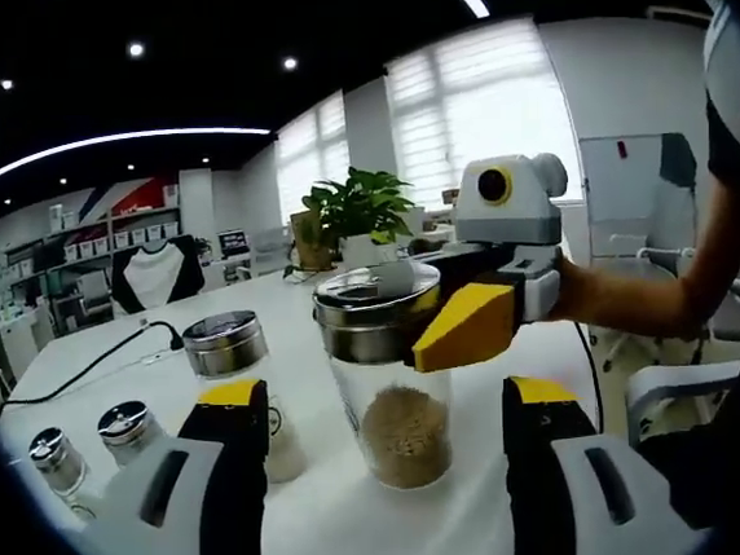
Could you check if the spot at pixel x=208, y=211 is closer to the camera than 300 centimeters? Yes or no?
No.
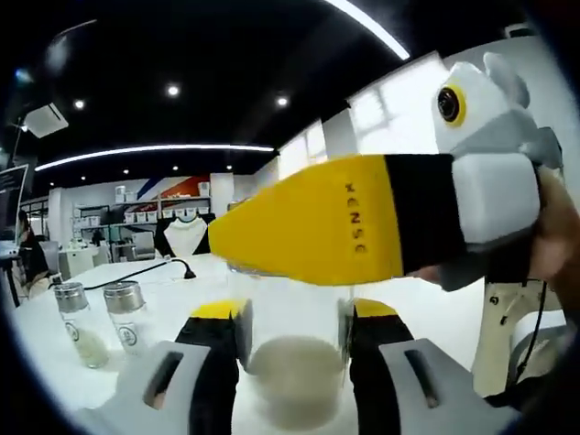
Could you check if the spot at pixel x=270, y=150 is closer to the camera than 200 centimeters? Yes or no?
No.
